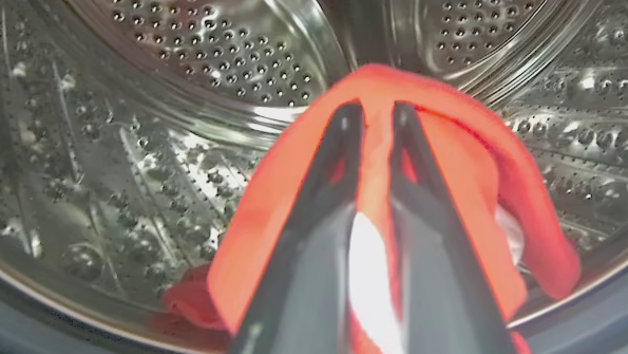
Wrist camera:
1. Depth of pixel (155, 329) from the viewer?
In this image, the depth of pixel (155, 329) is roughly 0.276 meters.
2. distance camera pixel (44, 315)
Seen from the camera, pixel (44, 315) lies at a depth of 0.242 meters.
3. What's the length of the vector from pixel (115, 276) to pixel (44, 315)?
The straight-line distance between pixel (115, 276) and pixel (44, 315) is 0.045 meters.
4. What depth would a depth sensor at the camera report for pixel (15, 208)?
Along the camera's viewing axis, pixel (15, 208) is 0.248 meters out.
5. What's the range from the camera to pixel (25, 318)?
From where the picture was taken, pixel (25, 318) is about 0.233 meters away.
6. What is the Euclidean distance between pixel (155, 329) and pixel (10, 210)?
Measured point to point, pixel (155, 329) and pixel (10, 210) are 0.086 meters apart.
7. Would you say pixel (10, 210) lies more than 0.1 meters from where the camera is?
Yep
